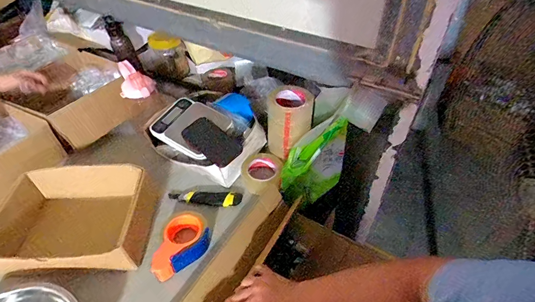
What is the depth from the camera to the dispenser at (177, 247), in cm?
68.3
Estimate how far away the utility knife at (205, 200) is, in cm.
79.8
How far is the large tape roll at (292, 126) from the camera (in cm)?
83.8
